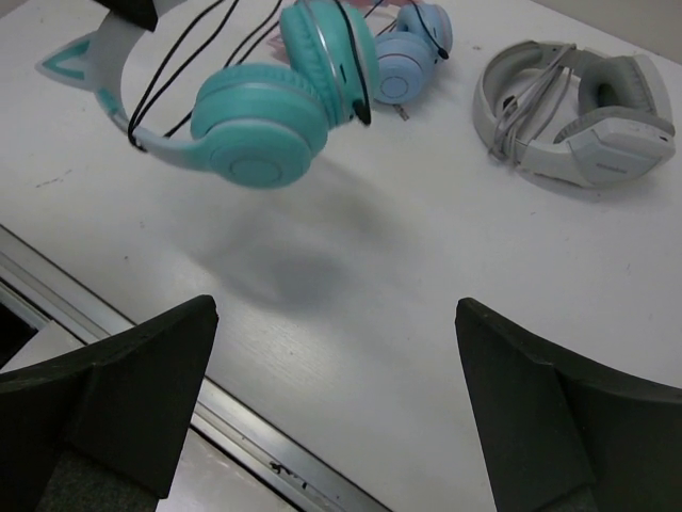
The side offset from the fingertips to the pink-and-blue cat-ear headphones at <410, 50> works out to 0.07 m right.
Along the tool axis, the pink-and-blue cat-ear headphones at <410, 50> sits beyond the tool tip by 0.40 m.
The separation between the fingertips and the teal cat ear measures 0.28 m.
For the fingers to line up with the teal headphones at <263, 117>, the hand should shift 0.04 m left.
